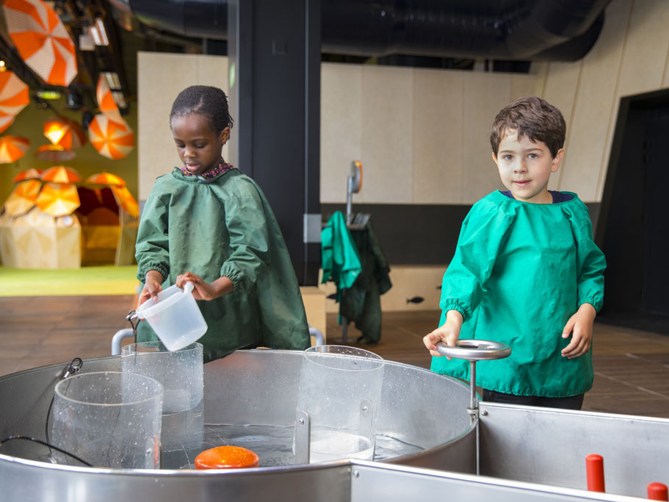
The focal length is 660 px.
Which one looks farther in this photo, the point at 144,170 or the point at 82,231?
the point at 82,231

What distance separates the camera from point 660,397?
3153mm

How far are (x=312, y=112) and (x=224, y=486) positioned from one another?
11.3 ft

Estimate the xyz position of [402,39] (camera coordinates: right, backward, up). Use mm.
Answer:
(604, -5822, 1868)

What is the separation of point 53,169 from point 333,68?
20.9 feet

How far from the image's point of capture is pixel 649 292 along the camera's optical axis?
6.35m

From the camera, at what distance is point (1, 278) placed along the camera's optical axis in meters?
8.89

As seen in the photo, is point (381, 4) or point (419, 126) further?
point (419, 126)

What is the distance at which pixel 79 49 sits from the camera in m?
9.48

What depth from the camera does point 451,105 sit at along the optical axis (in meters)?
7.15

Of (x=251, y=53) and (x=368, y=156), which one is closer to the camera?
(x=251, y=53)

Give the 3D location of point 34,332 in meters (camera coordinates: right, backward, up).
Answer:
(-2.10, -4.65, -0.57)

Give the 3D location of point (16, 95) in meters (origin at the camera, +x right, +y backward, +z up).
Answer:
(-3.70, -7.73, 1.81)

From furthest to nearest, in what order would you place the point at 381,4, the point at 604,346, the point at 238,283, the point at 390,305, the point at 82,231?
the point at 82,231 → the point at 390,305 → the point at 381,4 → the point at 604,346 → the point at 238,283

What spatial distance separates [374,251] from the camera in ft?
14.9

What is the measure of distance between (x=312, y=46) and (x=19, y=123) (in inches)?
468

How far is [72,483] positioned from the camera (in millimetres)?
583

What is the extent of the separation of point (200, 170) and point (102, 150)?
31.2 feet

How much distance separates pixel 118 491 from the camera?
0.58 metres

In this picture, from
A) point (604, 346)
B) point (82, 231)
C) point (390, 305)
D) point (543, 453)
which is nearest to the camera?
point (543, 453)

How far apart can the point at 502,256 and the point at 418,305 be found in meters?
5.61

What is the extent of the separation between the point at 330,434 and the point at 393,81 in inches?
258

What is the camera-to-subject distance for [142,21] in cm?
558
